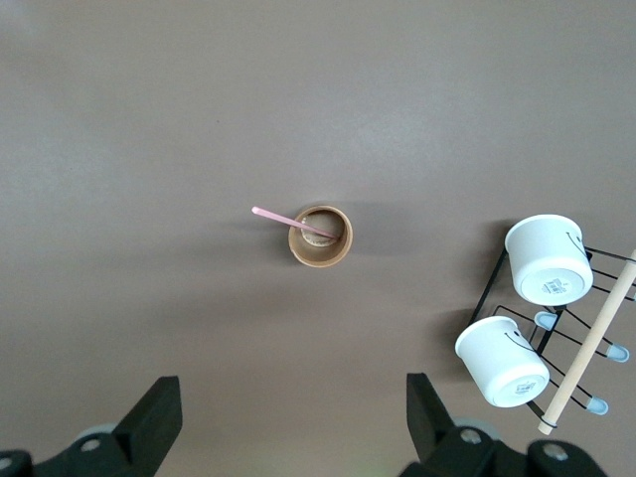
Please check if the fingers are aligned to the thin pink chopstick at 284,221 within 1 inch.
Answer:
No
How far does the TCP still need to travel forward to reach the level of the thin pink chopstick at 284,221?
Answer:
Close to 29.8 centimeters.
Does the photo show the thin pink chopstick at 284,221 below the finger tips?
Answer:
No.
